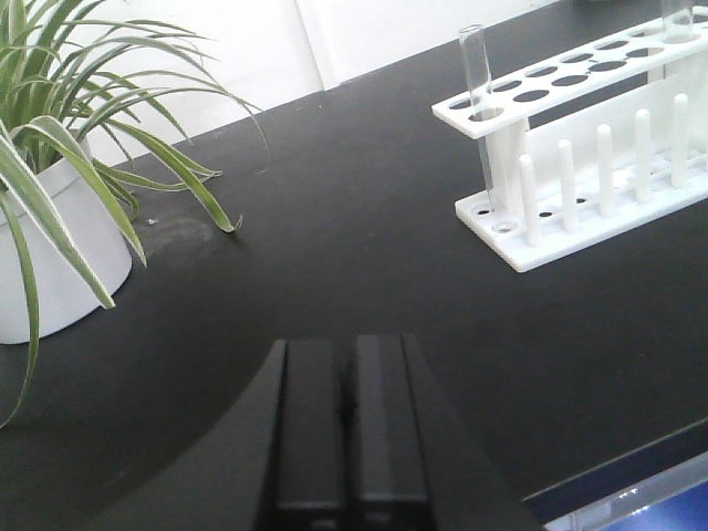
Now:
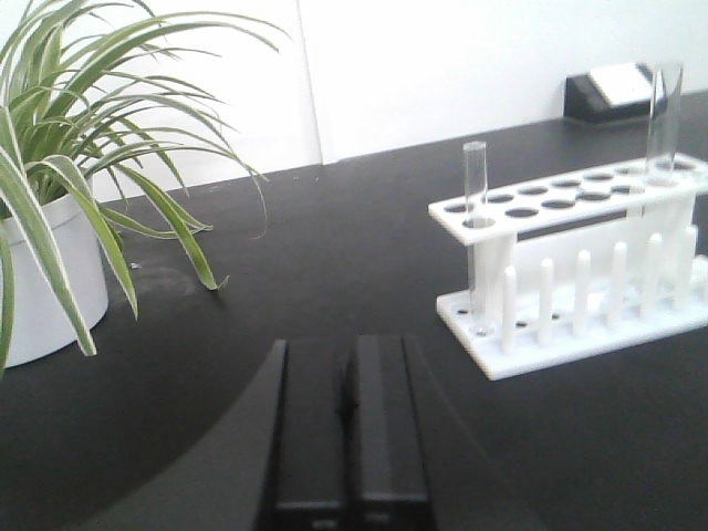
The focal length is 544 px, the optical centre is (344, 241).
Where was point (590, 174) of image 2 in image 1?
[602, 43]
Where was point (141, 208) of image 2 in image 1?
[149, 165]
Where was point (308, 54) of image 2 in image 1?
out of view
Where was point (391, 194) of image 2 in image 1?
[397, 108]
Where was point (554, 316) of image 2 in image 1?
[579, 200]
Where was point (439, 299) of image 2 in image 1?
[458, 203]
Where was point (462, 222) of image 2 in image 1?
[469, 117]
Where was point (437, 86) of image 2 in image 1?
out of view
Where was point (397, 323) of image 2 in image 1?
[418, 235]
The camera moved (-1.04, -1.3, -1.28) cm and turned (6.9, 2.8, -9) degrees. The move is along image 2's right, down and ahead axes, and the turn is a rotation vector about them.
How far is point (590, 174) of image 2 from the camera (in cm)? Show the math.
In image 1: (602, 43)
Lens distortion: small
Without the rotation = (602, 43) rotated by (-6.9, -2.8, 9) degrees = (584, 156)
Shift in y = 156 - 174 = -18 px
Pixels from centre = 156 - 241 = -85 px
Depth = (focal length * move down - pixels from centre * move ahead) / shift = (544 * (-1.3) - (-85) * (-1.28)) / (-18) = (-707.2 - 108.8) / (-18) = -816 / (-18) = 45.3 cm
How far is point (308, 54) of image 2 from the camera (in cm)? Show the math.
In image 1: out of view, so can't triangulate
Estimated depth: about 84.5 cm
